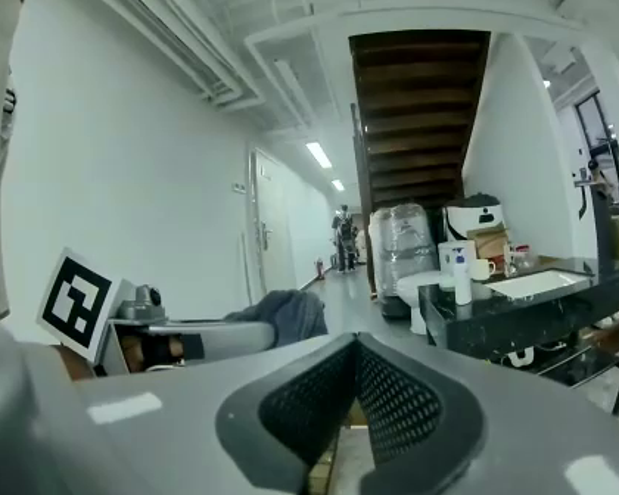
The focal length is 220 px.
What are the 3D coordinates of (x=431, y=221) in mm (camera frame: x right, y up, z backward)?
(1477, 303, -2444)

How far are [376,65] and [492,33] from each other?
44.59 inches

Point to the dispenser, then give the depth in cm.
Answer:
(463, 279), 64.0 cm

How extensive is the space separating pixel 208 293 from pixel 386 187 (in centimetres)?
233.6

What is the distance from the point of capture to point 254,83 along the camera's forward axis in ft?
5.458

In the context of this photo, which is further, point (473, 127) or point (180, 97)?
point (473, 127)

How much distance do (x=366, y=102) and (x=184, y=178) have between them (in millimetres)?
1706

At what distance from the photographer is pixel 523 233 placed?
1339 millimetres

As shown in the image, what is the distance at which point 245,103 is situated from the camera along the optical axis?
6.227 ft

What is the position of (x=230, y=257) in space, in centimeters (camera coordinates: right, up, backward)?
(-72.5, -9.2, -208.2)

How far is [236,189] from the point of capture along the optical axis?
223.4cm

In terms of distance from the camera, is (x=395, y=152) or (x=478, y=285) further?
(x=395, y=152)

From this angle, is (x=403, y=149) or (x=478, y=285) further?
(x=403, y=149)

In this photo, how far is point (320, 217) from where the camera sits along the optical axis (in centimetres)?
508.8

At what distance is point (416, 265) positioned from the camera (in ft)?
6.047

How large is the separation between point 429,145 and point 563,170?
4.736ft

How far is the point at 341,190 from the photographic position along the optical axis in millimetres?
4616

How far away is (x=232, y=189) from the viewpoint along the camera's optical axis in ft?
7.103
